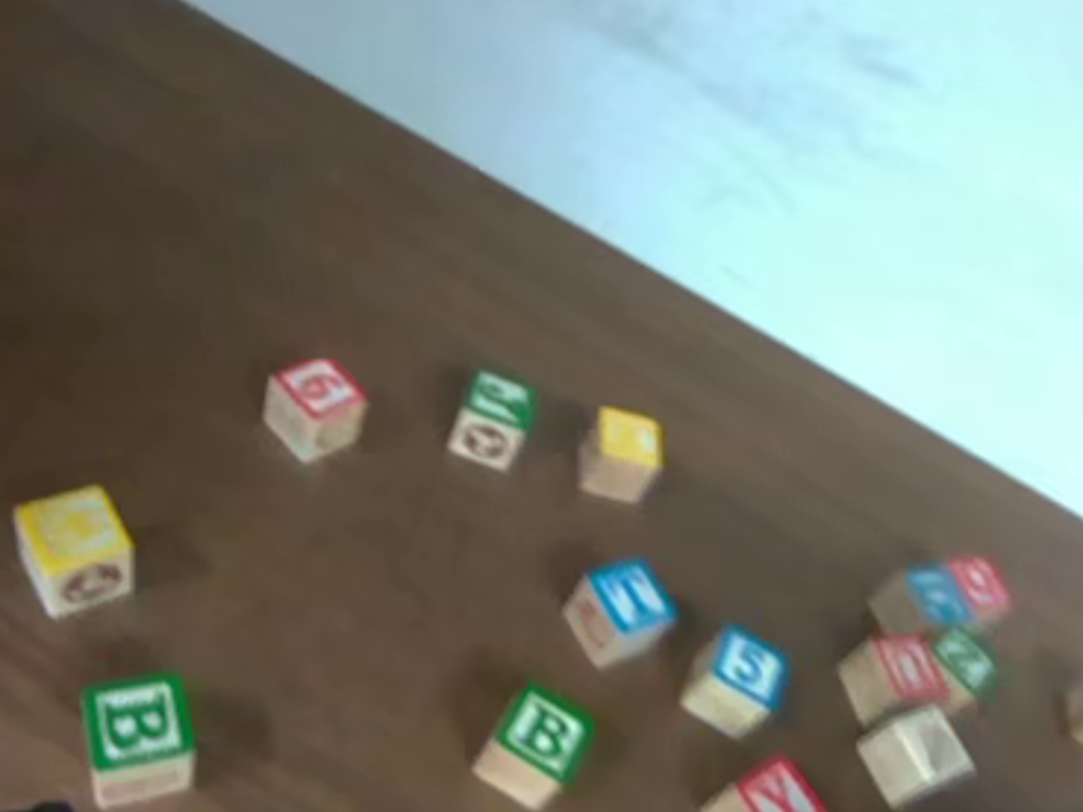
<question>If a gradient fades the image to black at its top edge, which of the green-faced block at (545, 731) or the yellow-topped cube at (622, 451) would be dimmed more?</question>
<answer>The yellow-topped cube</answer>
<question>When handing tools across in bottom-to-top image order, which of the green-faced block at (545, 731) or the yellow-topped cube at (622, 451) passes over last?</question>
<answer>The yellow-topped cube</answer>
